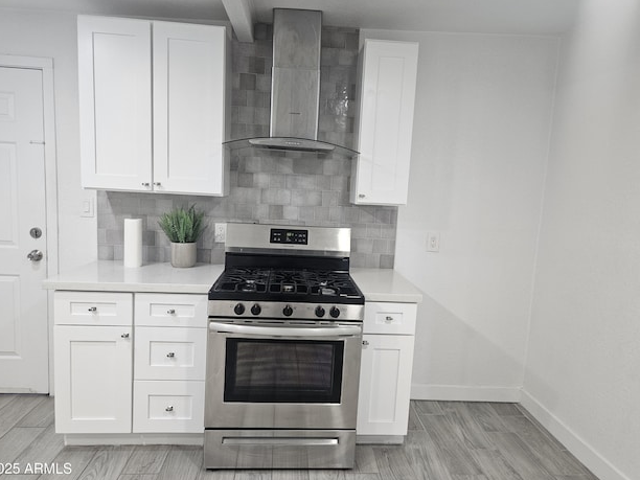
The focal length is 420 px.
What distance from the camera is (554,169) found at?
282 centimetres

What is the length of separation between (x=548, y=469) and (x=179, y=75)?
302cm

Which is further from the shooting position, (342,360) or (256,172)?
(256,172)

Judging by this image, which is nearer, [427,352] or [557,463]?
[557,463]

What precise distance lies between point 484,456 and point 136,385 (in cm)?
199

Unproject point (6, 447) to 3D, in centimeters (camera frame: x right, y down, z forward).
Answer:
(-169, 112, 229)

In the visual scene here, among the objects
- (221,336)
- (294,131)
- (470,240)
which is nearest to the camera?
(221,336)

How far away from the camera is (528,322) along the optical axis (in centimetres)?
302

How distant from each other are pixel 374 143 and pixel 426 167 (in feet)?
1.74

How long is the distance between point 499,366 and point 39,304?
3213 mm

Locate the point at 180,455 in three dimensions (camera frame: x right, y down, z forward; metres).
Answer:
(-0.76, 1.17, 2.29)

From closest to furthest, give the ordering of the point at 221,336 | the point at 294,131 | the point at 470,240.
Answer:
the point at 221,336 < the point at 294,131 < the point at 470,240

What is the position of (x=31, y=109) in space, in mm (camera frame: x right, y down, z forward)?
(-1835, -833, 2702)

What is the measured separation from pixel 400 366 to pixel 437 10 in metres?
2.07

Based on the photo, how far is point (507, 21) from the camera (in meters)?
2.60

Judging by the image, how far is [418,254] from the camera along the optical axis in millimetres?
2965

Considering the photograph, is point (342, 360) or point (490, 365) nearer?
point (342, 360)

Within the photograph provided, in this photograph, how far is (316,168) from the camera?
2.86 m

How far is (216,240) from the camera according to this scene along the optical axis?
2.83m

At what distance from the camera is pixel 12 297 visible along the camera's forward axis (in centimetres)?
280

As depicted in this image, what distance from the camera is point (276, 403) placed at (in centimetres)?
217

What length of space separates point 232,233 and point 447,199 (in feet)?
4.86

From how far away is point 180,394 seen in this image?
2.29 metres
